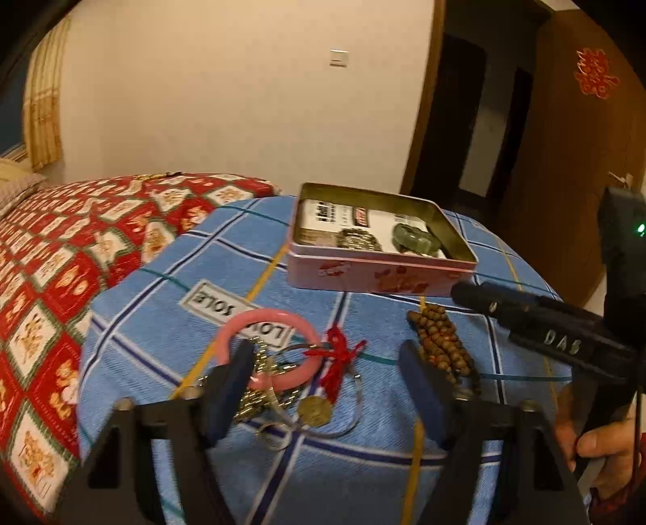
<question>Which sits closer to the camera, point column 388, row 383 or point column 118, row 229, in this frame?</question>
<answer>point column 388, row 383</answer>
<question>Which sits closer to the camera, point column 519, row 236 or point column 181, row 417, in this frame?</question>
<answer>point column 181, row 417</answer>
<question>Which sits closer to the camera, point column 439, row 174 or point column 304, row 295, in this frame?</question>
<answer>point column 304, row 295</answer>
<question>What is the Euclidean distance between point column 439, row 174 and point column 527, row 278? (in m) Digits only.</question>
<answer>2.829</answer>
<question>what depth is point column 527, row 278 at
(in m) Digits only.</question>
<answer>0.286</answer>
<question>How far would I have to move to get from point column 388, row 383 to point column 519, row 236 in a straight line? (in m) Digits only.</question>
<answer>1.587</answer>
